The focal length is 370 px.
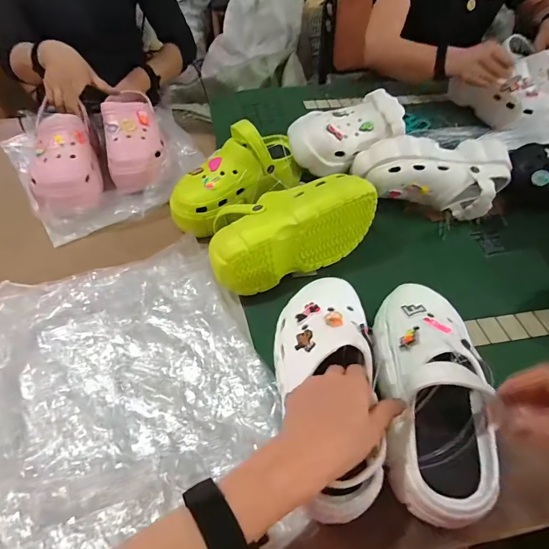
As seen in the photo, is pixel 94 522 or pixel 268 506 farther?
pixel 94 522

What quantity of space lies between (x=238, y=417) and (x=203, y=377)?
0.217 feet

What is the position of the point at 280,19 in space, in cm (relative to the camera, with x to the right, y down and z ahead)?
(3.5, -160.3, 230.7)

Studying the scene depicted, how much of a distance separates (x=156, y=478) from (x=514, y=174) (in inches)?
29.93

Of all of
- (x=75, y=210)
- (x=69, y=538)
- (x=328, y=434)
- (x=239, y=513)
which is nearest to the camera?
(x=239, y=513)

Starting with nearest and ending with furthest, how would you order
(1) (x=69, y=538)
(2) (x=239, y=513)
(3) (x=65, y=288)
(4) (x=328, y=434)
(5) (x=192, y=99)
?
(2) (x=239, y=513), (4) (x=328, y=434), (1) (x=69, y=538), (3) (x=65, y=288), (5) (x=192, y=99)

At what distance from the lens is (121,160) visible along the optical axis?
2.110 ft

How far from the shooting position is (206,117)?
88.9 cm

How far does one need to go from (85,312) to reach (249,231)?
0.25 meters

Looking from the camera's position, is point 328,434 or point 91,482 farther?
point 91,482

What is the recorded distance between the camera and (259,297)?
21.39 inches

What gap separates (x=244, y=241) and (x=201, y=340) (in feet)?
0.47

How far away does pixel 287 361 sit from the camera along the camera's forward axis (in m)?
0.39

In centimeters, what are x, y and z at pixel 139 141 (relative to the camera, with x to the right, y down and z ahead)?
(-24.5, -24.1, 66.3)

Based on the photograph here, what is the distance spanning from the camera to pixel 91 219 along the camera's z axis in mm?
613

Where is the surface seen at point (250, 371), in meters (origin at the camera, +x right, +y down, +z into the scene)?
(-0.030, 0.120, 0.455)

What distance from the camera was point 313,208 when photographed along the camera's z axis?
0.49 meters

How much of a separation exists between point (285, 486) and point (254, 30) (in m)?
2.74

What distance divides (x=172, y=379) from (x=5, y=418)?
178 mm

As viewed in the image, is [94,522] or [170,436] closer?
[94,522]

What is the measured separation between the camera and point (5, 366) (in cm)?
43.1

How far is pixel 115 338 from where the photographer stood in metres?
0.48

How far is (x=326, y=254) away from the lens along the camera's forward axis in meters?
0.55
